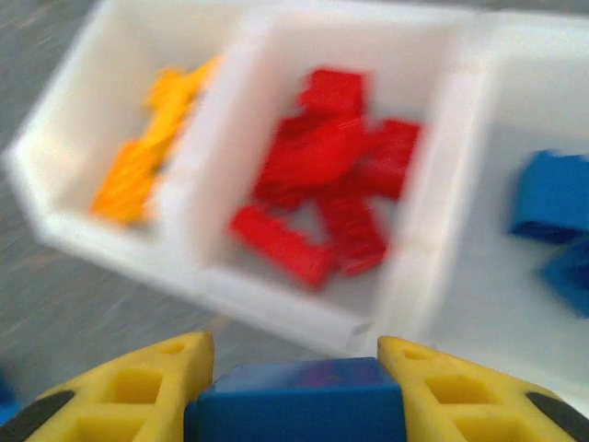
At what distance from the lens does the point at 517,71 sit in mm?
185

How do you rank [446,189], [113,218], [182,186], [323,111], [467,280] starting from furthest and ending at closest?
[113,218] → [323,111] → [467,280] → [182,186] → [446,189]

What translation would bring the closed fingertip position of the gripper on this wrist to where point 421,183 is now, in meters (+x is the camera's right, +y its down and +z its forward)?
(0.053, -0.050, 0.062)

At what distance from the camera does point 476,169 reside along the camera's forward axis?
22.8cm

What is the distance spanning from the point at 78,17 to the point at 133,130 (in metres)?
0.188

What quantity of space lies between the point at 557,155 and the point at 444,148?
3.24 inches

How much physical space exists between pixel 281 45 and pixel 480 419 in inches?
8.53

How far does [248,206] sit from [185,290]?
62mm

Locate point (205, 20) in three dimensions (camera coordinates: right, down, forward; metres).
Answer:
(-0.062, -0.132, 0.238)

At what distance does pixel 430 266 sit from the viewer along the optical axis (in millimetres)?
142

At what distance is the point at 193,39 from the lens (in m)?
0.260

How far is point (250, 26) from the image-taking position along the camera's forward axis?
0.206 metres

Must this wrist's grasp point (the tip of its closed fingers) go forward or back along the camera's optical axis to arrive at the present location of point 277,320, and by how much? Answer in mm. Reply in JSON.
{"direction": "forward", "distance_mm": 99}

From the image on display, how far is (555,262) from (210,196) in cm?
19.1

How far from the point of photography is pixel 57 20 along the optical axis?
0.378 m

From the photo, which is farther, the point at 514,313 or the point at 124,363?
the point at 514,313

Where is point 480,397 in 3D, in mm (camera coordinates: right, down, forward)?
(32, 32, 63)

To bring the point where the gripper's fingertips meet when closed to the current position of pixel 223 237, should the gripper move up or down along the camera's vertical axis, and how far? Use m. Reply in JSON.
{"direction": "up", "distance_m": 0.024}

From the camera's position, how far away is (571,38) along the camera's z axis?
16.3 cm

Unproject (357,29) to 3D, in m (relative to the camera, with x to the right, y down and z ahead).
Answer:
(0.033, -0.106, 0.200)

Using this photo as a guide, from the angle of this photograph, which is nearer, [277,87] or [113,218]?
[277,87]

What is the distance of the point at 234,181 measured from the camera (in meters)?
0.214

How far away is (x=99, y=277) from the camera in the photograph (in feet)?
0.872

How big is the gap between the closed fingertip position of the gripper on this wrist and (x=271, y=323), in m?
0.105

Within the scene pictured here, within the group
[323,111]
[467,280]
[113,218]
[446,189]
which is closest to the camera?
[446,189]

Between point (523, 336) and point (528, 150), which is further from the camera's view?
point (528, 150)

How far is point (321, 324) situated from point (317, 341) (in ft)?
0.038
